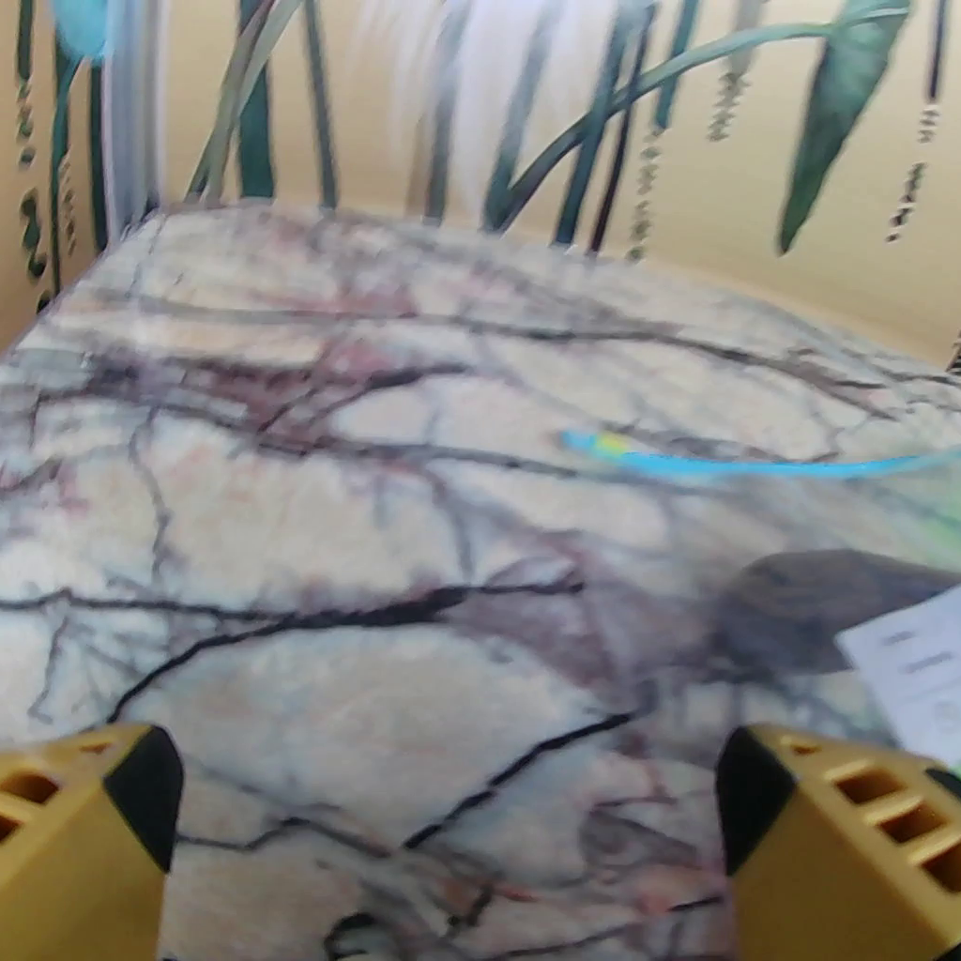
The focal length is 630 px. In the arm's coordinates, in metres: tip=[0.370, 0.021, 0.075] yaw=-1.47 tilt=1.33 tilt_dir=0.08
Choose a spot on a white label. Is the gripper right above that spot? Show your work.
White label: at (959, 668)
Spot straight below the gripper: (392, 843)
Offset right in the image: about 0.135 m
Offset up in the image: about 0.004 m
Image right, in the arm's axes = (cos(yaw), sin(yaw)) = (cos(-1.47), sin(-1.47)) = (0.101, -0.995)
Image up, in the arm's axes = (-sin(yaw), cos(yaw)) = (0.995, 0.101)
Move = offset right * image right + offset up * image up = 0.135 * (0.101, -0.995) + 0.004 * (0.995, 0.101) = (0.018, -0.134) m
Goal = tip + move = (0.370, 0.021) + (0.018, -0.134) = (0.388, -0.113) m
Distance to move = sqrt(0.018^2 + (-0.134)^2) = 0.135 m
Lined up (within 0.02 m)? 0.135 >= 0.02, so no
